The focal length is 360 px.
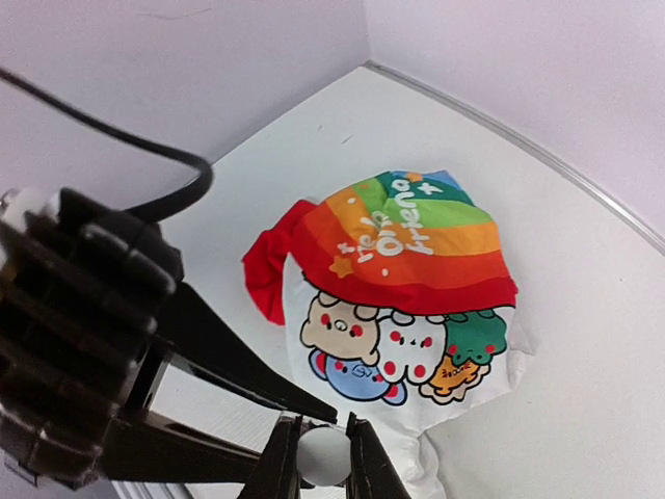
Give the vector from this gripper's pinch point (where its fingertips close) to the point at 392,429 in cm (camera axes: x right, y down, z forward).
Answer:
(6.3, 12.3, 22.1)

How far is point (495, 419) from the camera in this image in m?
0.341

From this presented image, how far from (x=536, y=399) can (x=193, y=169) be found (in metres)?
0.651

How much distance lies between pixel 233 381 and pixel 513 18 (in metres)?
0.580

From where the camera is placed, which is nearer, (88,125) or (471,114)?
(88,125)

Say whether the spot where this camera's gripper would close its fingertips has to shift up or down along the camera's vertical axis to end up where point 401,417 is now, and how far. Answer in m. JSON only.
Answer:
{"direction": "down", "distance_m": 0.112}

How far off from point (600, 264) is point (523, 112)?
0.935 feet

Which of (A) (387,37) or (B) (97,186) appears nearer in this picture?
(B) (97,186)

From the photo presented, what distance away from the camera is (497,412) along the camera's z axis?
13.57 inches

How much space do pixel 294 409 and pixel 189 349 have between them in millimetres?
42

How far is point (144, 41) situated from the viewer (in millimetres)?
417

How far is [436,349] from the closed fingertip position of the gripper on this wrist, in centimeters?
25.5

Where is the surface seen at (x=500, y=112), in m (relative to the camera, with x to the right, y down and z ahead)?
(0.316, -0.248, 0.561)

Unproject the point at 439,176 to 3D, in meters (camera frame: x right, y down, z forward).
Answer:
(0.161, -0.105, 0.482)

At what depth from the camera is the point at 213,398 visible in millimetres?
408

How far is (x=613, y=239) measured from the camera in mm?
417

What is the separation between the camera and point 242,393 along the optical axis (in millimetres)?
118

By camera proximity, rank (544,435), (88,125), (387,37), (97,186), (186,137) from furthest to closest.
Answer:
(387,37)
(186,137)
(97,186)
(88,125)
(544,435)

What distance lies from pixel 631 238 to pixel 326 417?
55.7 cm

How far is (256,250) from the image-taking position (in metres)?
0.466

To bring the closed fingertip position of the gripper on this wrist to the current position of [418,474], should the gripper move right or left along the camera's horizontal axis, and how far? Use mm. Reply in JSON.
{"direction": "right", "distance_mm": 88}

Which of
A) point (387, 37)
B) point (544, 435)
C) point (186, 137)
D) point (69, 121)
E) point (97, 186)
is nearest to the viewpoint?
point (544, 435)

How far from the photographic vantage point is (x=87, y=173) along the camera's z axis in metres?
0.479

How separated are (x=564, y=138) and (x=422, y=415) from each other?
48.6 centimetres

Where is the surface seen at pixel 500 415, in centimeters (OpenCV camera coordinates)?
(19.8, 18.6, 34.2)

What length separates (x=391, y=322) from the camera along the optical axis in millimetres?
325
